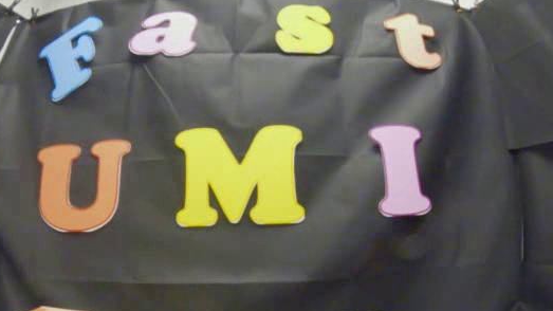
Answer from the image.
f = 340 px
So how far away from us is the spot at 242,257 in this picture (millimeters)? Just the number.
835
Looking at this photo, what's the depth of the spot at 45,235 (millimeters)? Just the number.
790
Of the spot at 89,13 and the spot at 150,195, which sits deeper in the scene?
spot at 89,13
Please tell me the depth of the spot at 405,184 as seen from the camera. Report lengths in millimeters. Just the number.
894
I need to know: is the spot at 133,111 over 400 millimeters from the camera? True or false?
true
